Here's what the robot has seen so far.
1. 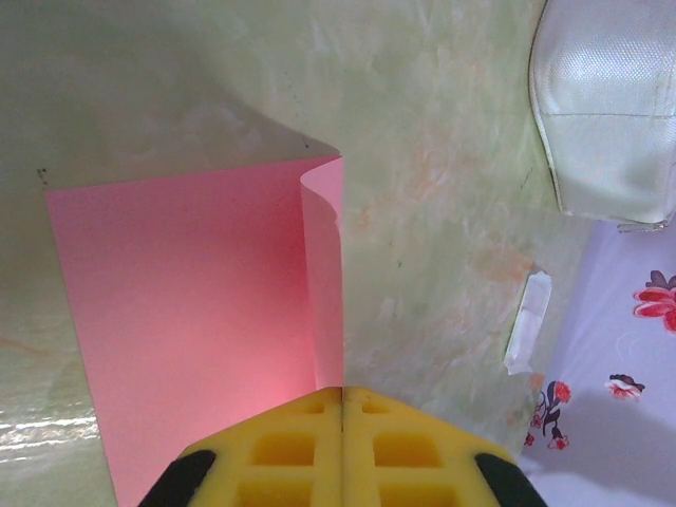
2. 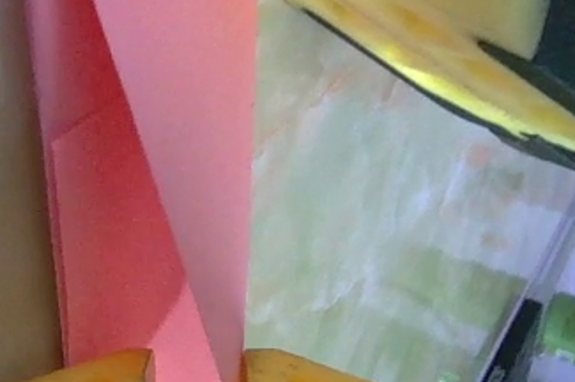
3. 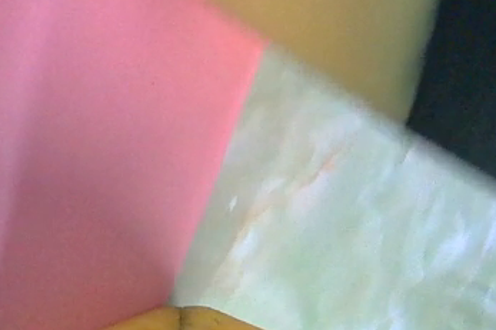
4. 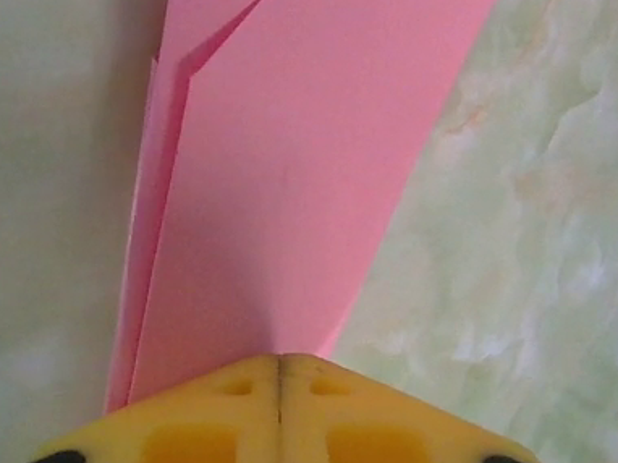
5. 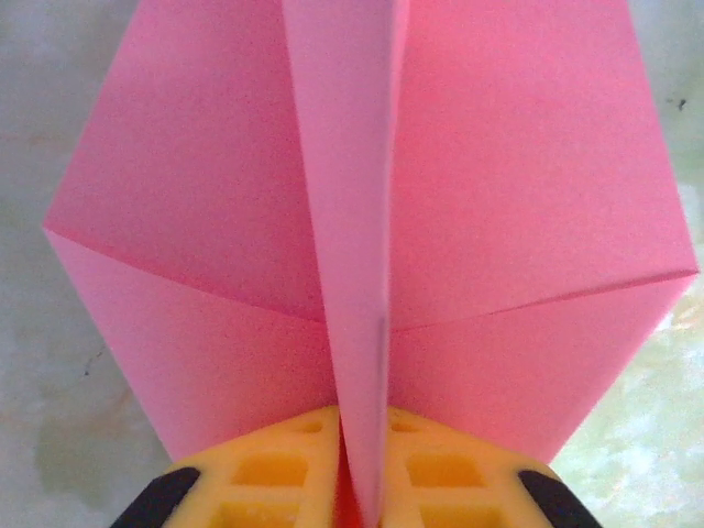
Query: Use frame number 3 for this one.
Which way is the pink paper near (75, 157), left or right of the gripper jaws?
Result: Easy: left.
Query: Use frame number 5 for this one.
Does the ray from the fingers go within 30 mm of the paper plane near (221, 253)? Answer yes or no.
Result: No
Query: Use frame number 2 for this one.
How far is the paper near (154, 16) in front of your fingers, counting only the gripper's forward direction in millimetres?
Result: Approx. 7 mm.
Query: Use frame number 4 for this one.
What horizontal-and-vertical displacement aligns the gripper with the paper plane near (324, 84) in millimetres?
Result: That's 6 mm right and 36 mm up.
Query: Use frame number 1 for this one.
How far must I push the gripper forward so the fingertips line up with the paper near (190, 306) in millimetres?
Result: Estimated 30 mm.
